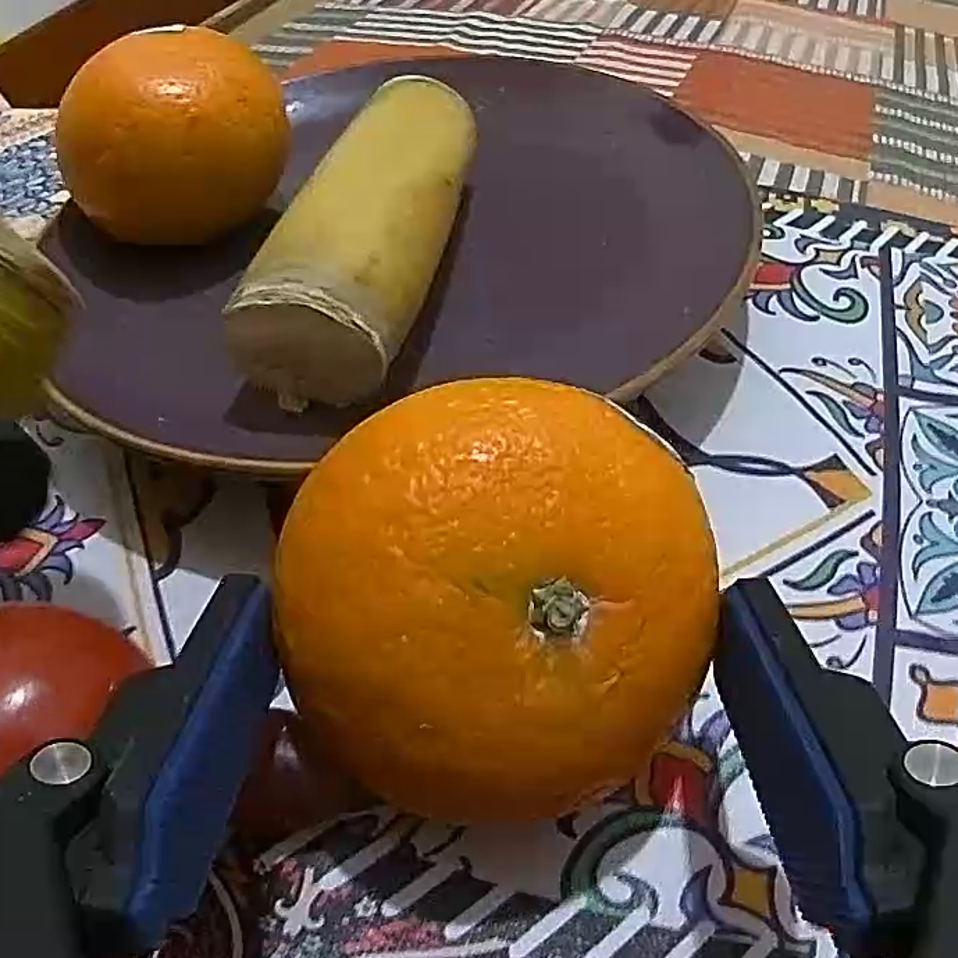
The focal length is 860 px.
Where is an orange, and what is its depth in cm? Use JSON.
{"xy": [495, 565], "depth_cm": 9.9}
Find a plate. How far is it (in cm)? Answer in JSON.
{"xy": [602, 244], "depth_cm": 22.1}
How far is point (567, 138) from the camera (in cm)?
25.8
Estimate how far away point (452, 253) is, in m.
0.226
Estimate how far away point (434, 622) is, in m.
0.097
